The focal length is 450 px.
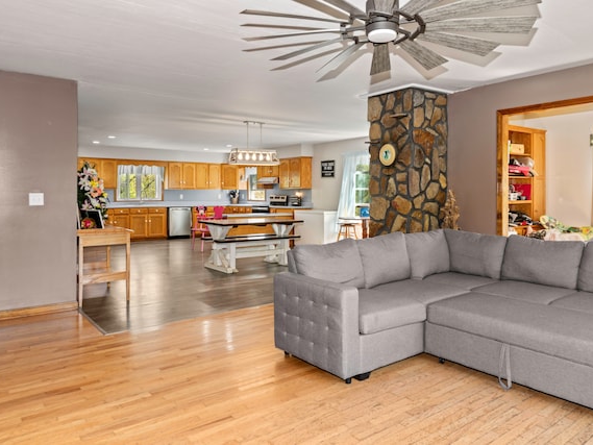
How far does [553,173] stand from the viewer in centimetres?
585

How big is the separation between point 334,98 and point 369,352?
3787 millimetres

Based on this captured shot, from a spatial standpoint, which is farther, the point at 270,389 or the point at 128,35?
the point at 128,35

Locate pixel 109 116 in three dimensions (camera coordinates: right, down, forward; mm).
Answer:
(-2897, -1652, 7125)

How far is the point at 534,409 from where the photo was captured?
8.53ft

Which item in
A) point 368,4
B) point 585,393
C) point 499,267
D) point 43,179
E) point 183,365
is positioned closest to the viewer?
point 368,4

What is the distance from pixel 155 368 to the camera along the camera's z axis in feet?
10.7

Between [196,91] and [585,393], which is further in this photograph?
[196,91]

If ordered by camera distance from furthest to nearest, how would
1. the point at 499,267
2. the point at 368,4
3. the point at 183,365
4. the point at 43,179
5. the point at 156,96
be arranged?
the point at 156,96, the point at 43,179, the point at 499,267, the point at 183,365, the point at 368,4

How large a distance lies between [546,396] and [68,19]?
4.04 meters

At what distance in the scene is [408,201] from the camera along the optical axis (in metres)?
5.47

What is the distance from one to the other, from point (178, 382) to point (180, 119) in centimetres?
532

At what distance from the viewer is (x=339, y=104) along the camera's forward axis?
629 cm

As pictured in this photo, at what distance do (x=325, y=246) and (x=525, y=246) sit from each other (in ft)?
5.57

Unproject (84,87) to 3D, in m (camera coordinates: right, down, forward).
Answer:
(-2.39, -1.53, 5.20)

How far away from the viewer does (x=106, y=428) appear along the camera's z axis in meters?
2.43

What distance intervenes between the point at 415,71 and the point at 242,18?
2.19 m

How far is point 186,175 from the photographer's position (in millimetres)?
12617

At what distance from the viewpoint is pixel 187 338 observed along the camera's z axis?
3.93m

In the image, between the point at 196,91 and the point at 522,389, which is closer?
the point at 522,389

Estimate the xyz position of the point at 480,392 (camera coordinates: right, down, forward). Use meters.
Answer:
(1.15, 1.06, 2.82)

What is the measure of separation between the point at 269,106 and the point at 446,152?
2.50m

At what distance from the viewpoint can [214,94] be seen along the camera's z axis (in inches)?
221
